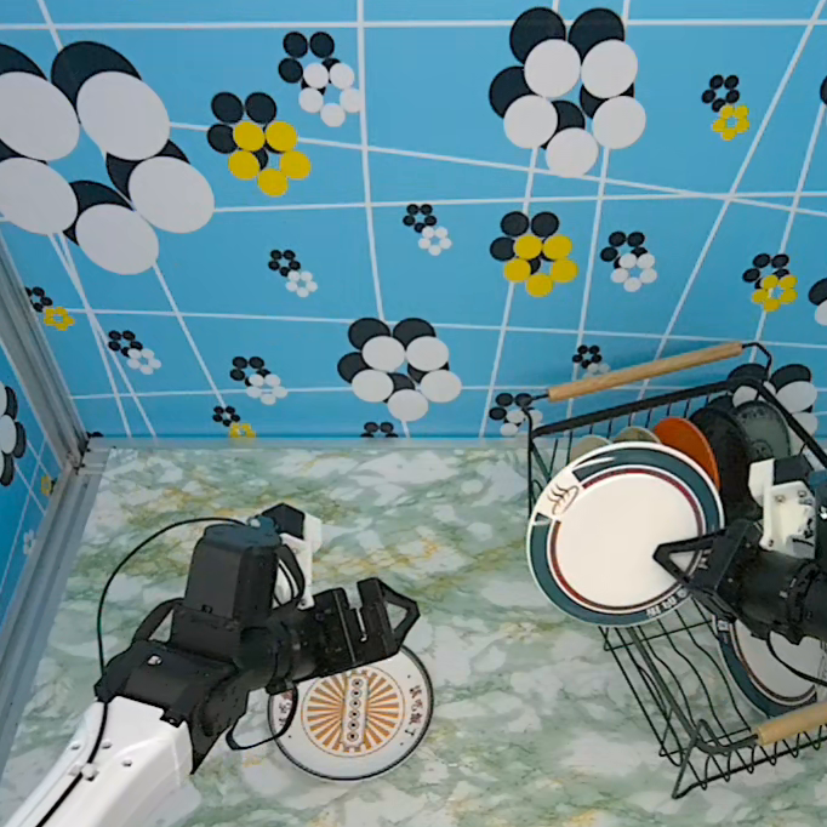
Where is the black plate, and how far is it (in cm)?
(722, 426), 103.9 cm
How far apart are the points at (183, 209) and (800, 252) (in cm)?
71.2
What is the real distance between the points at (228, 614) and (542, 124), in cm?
62.6
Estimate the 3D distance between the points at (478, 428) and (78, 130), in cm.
60.5
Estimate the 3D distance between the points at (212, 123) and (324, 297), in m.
0.24
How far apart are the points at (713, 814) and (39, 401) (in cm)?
97.5
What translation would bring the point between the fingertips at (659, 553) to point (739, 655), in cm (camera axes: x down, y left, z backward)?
12.0, -13.5, -19.1
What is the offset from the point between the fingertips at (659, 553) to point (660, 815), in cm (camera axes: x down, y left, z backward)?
26.9, -2.6, -10.4
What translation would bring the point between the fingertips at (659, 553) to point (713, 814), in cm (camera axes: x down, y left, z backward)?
26.7, -8.0, -10.4
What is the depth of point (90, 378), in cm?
117.4
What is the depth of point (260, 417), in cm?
124.6
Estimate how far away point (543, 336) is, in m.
1.14
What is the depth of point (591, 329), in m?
1.12
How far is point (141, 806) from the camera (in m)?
0.53
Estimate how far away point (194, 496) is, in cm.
117.7
